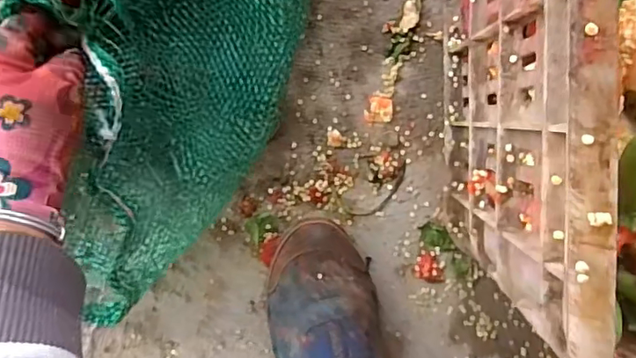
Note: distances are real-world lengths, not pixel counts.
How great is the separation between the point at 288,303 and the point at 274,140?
0.14 meters

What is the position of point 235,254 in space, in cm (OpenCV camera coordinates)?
(-7.2, 6.6, 48.8)

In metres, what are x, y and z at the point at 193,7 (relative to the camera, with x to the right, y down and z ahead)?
(-0.103, -0.144, 0.444)

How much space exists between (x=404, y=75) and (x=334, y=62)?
0.204 ft

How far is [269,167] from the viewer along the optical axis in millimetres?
478

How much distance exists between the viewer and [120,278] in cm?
41.2

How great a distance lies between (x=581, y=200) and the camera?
0.19 meters

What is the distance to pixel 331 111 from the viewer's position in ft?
1.54

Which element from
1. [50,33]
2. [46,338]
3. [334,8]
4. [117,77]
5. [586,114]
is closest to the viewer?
[586,114]

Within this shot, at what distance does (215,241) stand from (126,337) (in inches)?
4.89

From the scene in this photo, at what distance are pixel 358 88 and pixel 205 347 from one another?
0.887 feet

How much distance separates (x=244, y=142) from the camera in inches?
17.70

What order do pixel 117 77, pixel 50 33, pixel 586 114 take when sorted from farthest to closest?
pixel 50 33, pixel 117 77, pixel 586 114

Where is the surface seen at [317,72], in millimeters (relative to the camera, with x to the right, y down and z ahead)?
(0, -95, 466)

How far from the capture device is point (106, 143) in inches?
14.67

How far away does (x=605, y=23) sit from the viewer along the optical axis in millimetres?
178

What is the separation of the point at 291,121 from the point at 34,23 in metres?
0.20

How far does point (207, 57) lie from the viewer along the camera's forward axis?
0.45m

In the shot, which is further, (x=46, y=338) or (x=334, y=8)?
(x=334, y=8)

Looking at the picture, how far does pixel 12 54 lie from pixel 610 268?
13.68 inches

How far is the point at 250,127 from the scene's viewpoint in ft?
1.47

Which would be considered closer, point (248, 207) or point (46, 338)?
point (46, 338)

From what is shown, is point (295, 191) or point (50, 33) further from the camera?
point (295, 191)
